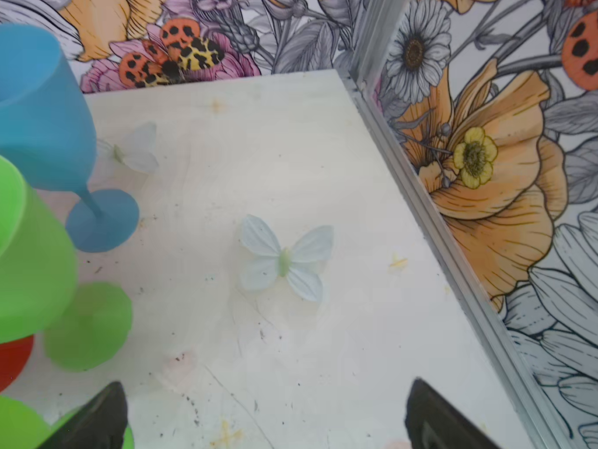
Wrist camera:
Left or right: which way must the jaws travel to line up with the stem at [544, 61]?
That's right.

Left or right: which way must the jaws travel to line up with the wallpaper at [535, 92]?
That's right.

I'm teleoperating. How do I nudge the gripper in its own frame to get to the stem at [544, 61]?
Shift 25.3 centimeters right, 9.5 centimeters up and 23.5 centimeters forward.

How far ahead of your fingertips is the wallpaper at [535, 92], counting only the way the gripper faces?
About 23.5 centimeters, forward only.

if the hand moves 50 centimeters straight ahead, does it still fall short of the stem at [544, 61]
No.

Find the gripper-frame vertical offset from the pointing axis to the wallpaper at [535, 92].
You'd move 7.1 centimeters up.

